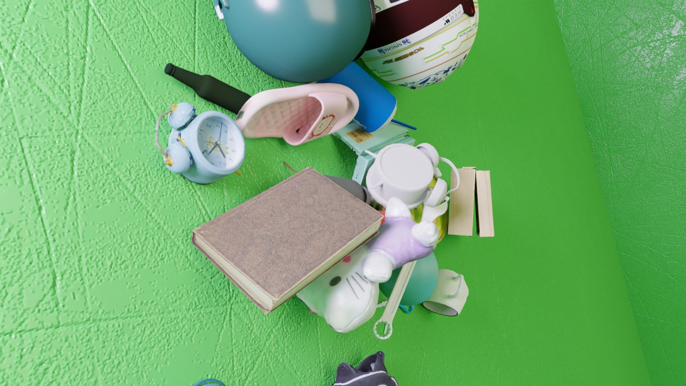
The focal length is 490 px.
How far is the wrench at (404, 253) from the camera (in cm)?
78.9
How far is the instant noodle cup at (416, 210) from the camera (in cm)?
90.7
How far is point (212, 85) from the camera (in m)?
0.63
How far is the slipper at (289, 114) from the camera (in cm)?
72.6
